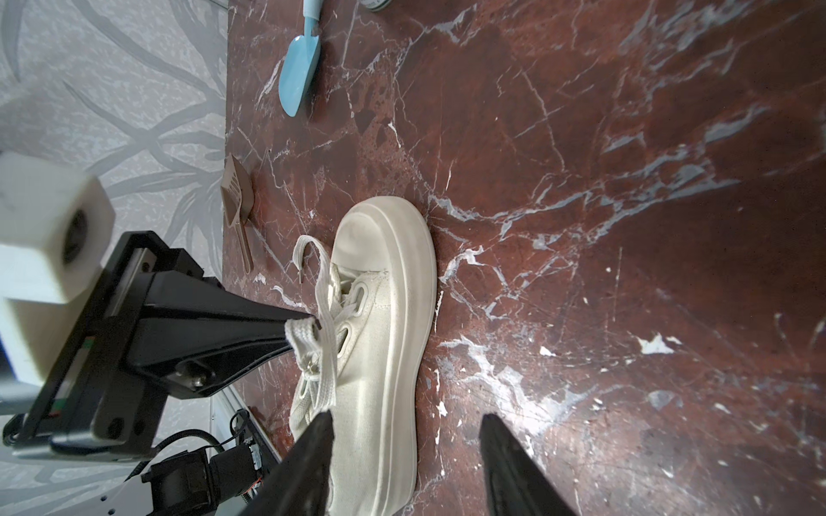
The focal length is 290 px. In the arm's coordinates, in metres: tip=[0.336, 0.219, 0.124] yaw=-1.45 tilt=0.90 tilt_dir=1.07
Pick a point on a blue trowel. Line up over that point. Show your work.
Blue trowel: pixel (305, 47)
Going straight down, the gripper lands at: (535, 349)
Gap right in the picture ≈ -0.247 m
Gap up in the picture ≈ 0.283 m
Picture right, in the arm's axes = (cos(yaw), sin(yaw)) = (cos(-1.45), sin(-1.45)) = (0.121, -0.993)
Picture up, in the arm's axes = (-sin(yaw), cos(yaw)) = (0.993, 0.121)
Move = gap right × picture right + gap up × picture up = -0.247 × (0.121, -0.993) + 0.283 × (0.993, 0.121) = (0.251, 0.280) m
Goal = tip + move = (0.336, 0.219) + (0.251, 0.280) = (0.587, 0.499) m
Distance to move = √(0.251² + 0.280²) = 0.376 m
Lined up before moving (within 0.02 m)? 0.376 ≥ 0.02, so no
